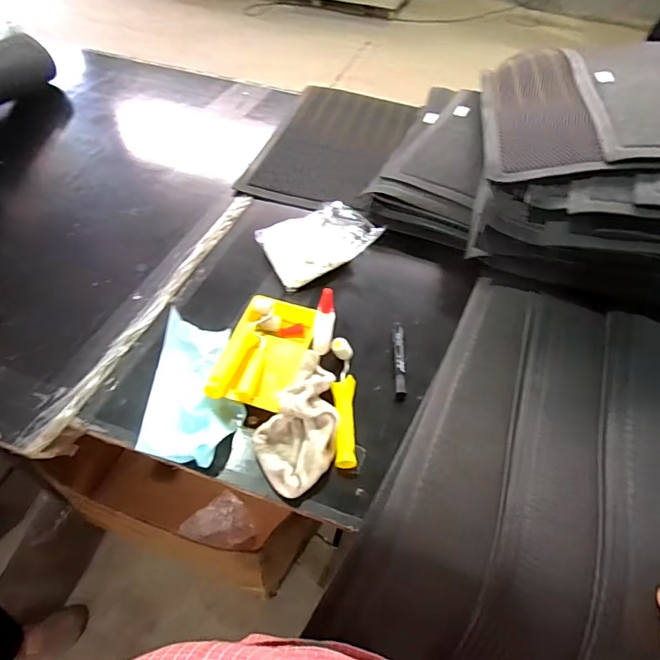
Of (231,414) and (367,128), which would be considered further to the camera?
(367,128)

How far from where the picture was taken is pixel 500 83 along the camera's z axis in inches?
44.50

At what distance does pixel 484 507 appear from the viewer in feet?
1.809

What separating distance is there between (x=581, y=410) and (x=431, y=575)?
0.326 meters

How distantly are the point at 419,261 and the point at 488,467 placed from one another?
0.451 m

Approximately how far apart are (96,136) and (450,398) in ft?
3.644

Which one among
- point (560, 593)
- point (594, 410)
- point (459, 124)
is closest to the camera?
point (560, 593)

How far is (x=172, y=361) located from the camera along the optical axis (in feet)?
2.263

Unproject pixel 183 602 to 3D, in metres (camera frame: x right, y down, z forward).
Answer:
(-0.373, 0.693, 1.142)

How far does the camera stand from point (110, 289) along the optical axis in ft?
2.526

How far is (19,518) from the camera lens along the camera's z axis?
1.302 m

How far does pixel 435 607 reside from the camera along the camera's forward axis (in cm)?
51.3

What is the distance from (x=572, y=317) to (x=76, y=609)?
1411 mm

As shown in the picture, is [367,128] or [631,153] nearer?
[631,153]

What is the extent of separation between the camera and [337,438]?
61.3 cm

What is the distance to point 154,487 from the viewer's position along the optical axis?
1.457m

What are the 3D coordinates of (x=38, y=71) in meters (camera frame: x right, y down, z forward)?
(-0.813, -0.721, 1.249)

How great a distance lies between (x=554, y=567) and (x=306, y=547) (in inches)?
37.95

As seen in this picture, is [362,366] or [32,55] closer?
[362,366]

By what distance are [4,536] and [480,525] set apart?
4.525 feet

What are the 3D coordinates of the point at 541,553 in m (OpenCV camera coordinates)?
(0.244, 0.258, 0.517)

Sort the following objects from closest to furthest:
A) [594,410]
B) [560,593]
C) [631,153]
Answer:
1. [560,593]
2. [594,410]
3. [631,153]

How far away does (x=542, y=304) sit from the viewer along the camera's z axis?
0.814 m
